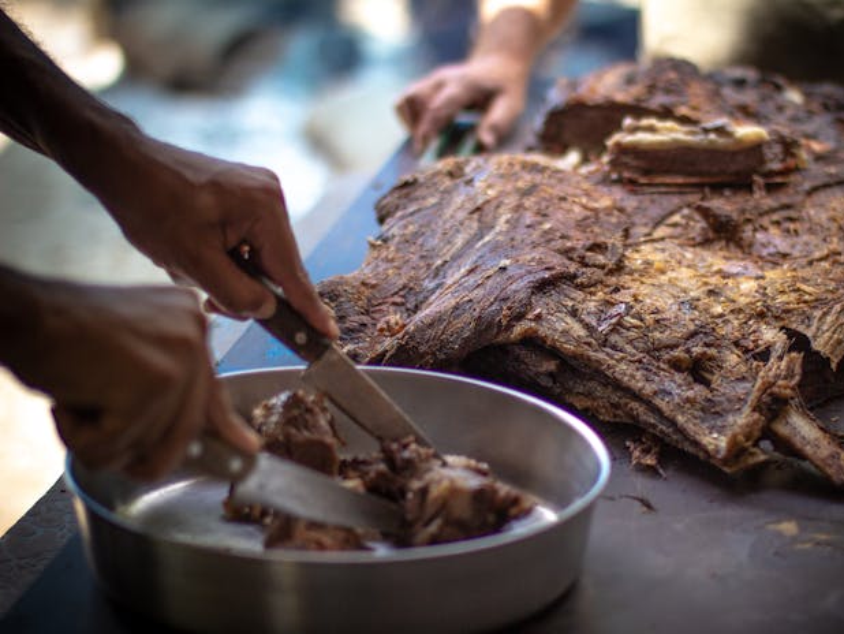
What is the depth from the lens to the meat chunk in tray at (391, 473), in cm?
80.4
